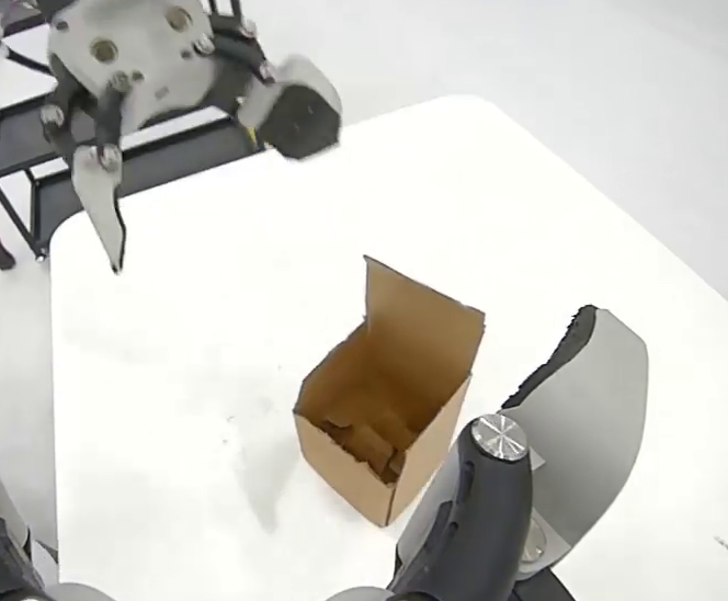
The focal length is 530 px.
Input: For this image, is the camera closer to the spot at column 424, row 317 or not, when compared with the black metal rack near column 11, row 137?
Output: yep
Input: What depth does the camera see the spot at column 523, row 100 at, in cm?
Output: roughly 192.0 cm
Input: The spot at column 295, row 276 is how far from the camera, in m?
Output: roughly 0.544 m
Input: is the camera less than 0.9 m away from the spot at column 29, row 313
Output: nope
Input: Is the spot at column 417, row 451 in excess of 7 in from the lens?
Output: yep
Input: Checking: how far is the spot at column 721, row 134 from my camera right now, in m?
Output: roughly 1.763 m
